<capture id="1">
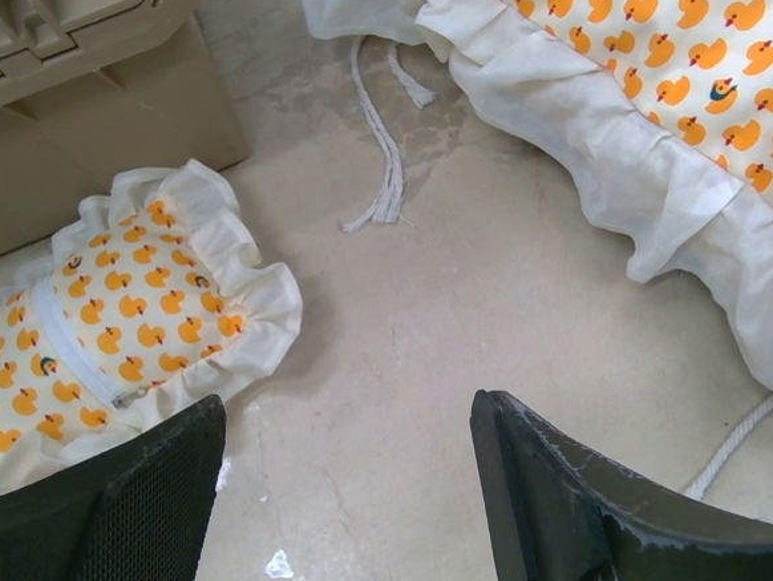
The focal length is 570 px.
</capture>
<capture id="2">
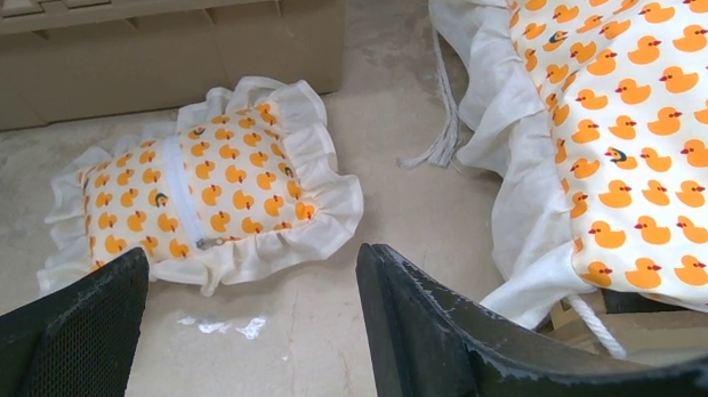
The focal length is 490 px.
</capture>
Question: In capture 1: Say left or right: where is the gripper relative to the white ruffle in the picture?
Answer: right

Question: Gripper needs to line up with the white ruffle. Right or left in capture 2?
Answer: left

